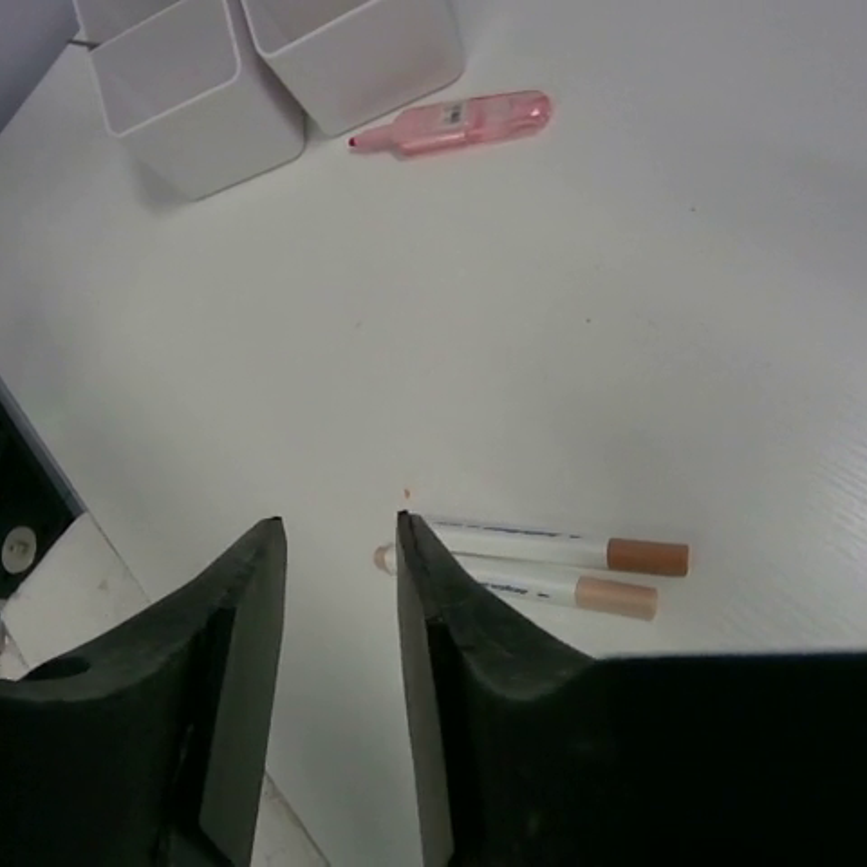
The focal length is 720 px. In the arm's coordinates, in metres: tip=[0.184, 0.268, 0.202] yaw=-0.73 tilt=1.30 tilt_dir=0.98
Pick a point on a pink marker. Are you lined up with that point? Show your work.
Pink marker: at (508, 116)
Spot straight below the gripper: (543, 631)
Offset right in the picture ≈ 0.014 m (measured in the arm's xy plane; from this camera angle, the point appears left of the landing spot)
Offset up in the picture ≈ 0.256 m
Picture right, in the arm's axes = (cos(yaw), sin(yaw)) = (cos(-0.73), sin(-0.73)) = (0.745, -0.667)
Picture up, in the arm's axes = (-sin(yaw), cos(yaw)) = (0.667, 0.745)
Move = offset right · picture right + offset up · picture up = 0.014 · (0.745, -0.667) + 0.256 · (0.667, 0.745) = (0.181, 0.181) m
Goal = tip + move = (0.184, 0.268) + (0.181, 0.181) = (0.365, 0.449) m
Distance to move = √(0.181² + 0.181²) = 0.256 m
Lined up (within 0.02 m)? 0.256 ≥ 0.02, so no
